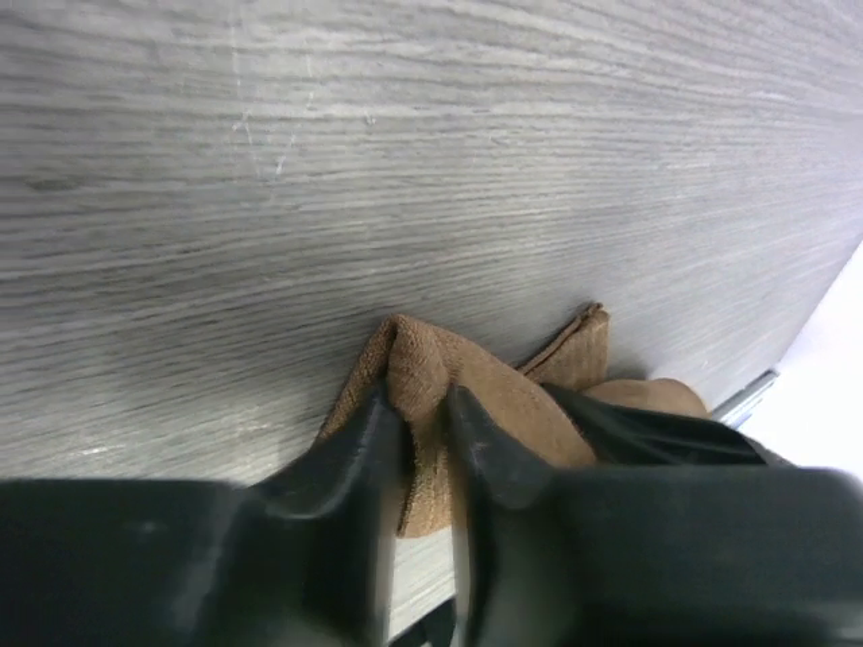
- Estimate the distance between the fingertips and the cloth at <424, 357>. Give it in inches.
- ~0.6 inches.
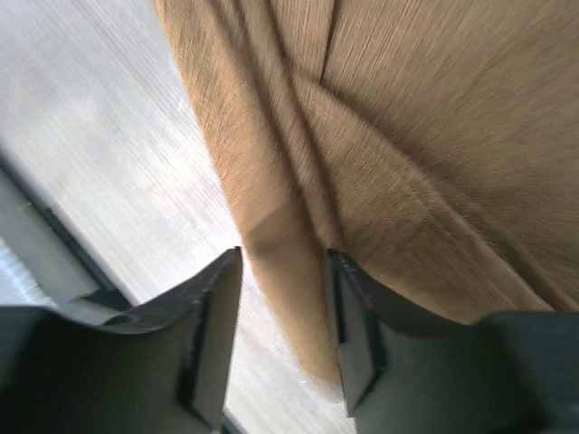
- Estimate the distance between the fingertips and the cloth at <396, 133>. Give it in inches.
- ~2.6 inches.
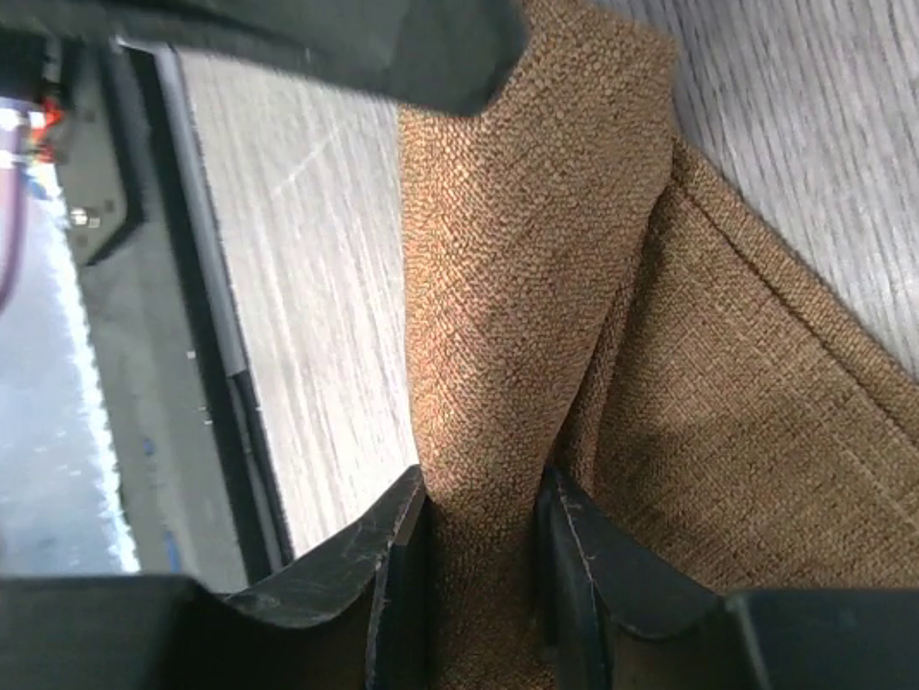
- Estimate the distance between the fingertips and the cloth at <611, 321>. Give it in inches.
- ~1.8 inches.
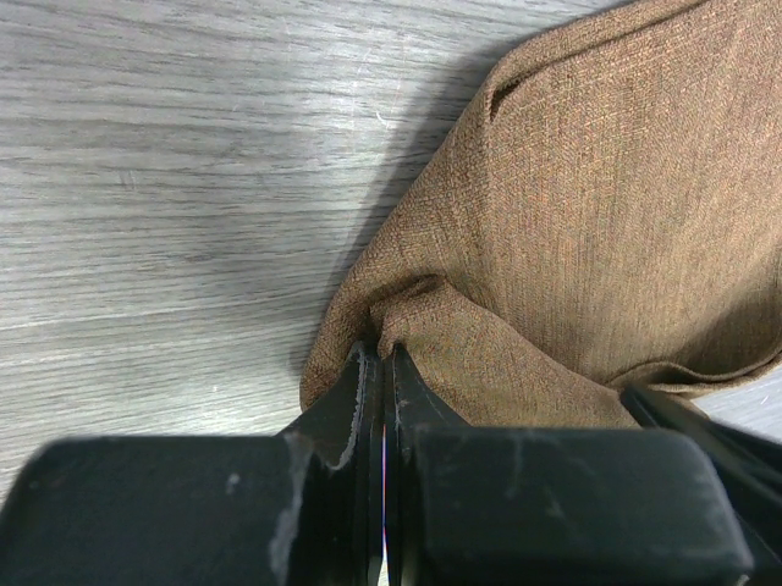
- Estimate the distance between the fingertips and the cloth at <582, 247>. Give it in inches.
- ~3.3 inches.
